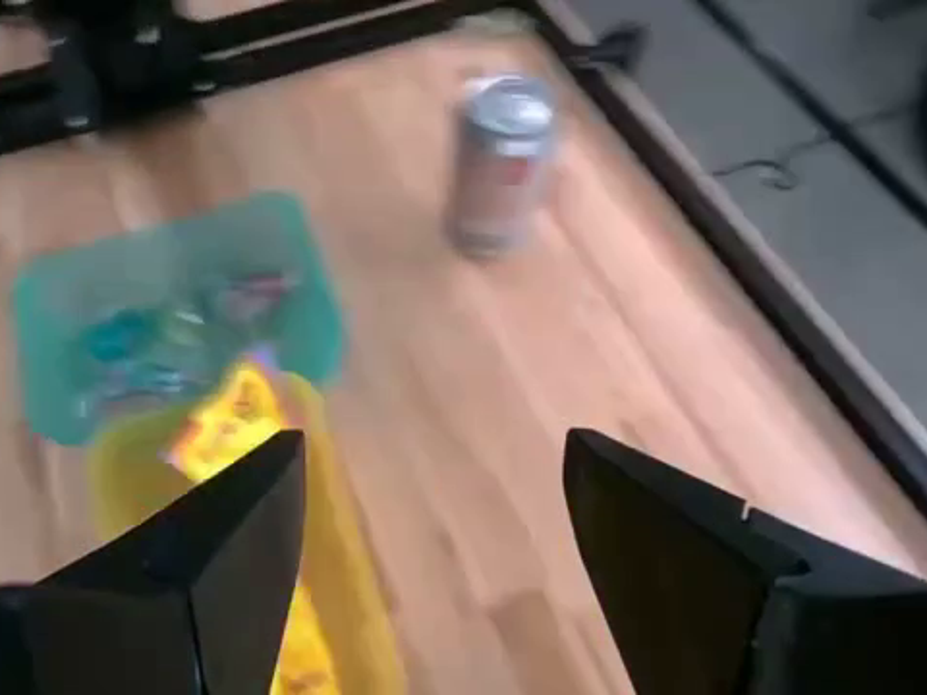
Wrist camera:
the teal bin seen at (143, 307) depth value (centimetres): 43.7
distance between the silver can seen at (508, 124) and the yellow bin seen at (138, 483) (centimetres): 30.1
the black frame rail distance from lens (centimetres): 50.4
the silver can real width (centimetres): 5.7
